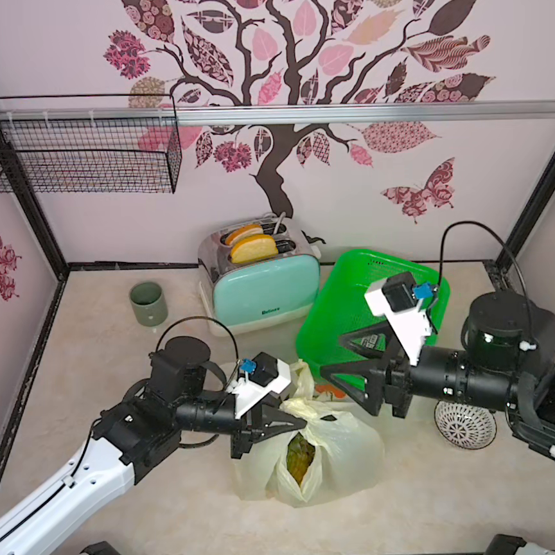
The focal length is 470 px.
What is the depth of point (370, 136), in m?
1.009
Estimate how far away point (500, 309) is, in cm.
42.7
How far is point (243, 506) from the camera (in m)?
0.844
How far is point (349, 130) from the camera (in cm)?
99.4
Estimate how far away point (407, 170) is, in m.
1.070
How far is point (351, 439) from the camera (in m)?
0.653
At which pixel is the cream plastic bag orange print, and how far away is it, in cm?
(348, 451), 65.5 cm
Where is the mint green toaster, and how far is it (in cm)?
(237, 297), 97.7 cm
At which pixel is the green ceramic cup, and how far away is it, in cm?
(148, 300), 106.3 cm
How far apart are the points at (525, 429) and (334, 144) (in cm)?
76.3
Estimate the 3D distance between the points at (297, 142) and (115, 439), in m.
0.753
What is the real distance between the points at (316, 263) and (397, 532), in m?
0.548
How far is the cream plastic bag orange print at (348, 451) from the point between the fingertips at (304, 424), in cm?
7.2
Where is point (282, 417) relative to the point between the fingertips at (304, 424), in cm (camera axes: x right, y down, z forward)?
-3.2, -1.7, -2.8
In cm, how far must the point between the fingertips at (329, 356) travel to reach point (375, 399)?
8.9
